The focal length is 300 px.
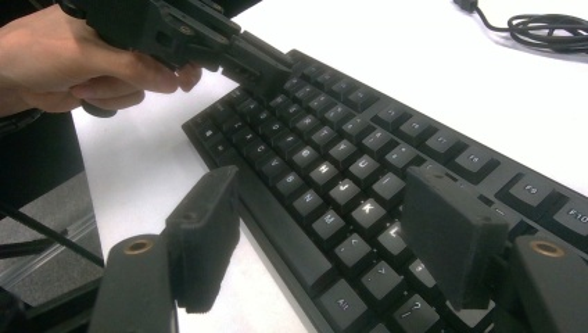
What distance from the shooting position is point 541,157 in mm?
171

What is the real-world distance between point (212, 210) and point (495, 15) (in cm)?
31.2

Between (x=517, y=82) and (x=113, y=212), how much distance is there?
0.319m

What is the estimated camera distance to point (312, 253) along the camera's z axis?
152mm

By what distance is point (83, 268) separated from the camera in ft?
3.406

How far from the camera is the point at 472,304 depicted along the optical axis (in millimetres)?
72

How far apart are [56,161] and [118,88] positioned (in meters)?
1.233

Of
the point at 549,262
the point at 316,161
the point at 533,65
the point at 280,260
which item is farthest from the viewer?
the point at 533,65

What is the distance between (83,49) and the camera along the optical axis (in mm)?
187

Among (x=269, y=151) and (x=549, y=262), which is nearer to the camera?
(x=549, y=262)

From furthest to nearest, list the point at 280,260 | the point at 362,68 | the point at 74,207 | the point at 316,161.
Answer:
1. the point at 74,207
2. the point at 362,68
3. the point at 316,161
4. the point at 280,260

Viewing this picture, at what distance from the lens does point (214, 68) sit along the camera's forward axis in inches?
7.32

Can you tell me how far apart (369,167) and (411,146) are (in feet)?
0.098

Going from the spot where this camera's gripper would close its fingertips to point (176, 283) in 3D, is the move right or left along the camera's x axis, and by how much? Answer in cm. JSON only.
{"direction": "left", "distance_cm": 3.6}

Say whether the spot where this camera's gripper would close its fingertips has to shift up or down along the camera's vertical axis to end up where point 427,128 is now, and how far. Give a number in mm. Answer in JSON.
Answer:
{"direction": "up", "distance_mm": 29}

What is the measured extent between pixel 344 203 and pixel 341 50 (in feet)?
0.626

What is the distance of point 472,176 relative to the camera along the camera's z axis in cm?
15.2

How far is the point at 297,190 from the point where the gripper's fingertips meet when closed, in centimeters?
6.7

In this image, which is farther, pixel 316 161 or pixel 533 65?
pixel 533 65

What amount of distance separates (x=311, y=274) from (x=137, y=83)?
16.7cm

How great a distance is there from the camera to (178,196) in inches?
9.12

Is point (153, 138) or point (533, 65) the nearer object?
point (533, 65)

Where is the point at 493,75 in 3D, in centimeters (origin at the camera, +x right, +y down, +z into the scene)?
(14.7, -6.7, 22.1)

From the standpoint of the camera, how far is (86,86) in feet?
0.693

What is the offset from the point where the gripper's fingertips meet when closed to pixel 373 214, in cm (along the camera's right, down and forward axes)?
(3.2, 1.8, 4.1)

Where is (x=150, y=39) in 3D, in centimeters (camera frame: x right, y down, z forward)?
(-7.8, -6.9, 16.4)

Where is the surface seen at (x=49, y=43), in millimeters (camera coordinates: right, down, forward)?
(-153, -77, 188)
